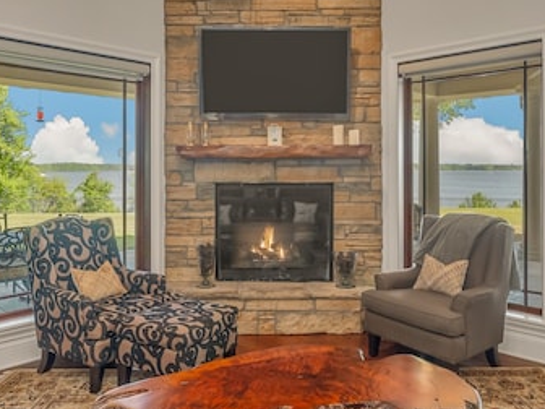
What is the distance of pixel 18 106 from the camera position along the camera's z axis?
3953 mm

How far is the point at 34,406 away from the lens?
3.03m

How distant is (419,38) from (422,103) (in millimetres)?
572

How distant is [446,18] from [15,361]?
14.1 feet

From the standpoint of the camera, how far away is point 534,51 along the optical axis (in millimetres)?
3785

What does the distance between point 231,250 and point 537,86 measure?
288 cm

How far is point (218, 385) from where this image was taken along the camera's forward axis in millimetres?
2242

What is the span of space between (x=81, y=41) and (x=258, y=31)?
1.52 meters

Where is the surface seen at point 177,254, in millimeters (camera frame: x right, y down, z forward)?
(-862, 442, 4639)

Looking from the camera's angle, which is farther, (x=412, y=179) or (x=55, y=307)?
(x=412, y=179)

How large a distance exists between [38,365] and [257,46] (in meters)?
3.13

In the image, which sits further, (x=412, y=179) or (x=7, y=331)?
(x=412, y=179)

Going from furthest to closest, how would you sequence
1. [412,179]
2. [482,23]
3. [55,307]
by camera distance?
[412,179], [482,23], [55,307]

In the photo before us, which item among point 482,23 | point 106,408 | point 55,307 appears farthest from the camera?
point 482,23

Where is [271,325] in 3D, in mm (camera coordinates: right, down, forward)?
(-10, 1009, 4346)

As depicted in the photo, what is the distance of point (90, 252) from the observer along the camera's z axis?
12.1ft

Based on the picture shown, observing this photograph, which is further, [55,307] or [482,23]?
[482,23]

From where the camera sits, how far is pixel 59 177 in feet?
13.9

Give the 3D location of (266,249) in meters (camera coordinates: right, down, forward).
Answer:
(-0.06, 0.40, 4.73)

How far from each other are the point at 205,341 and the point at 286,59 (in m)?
2.64

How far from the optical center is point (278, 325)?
171 inches

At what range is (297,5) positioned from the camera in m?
4.57

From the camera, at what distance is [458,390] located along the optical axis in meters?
2.19
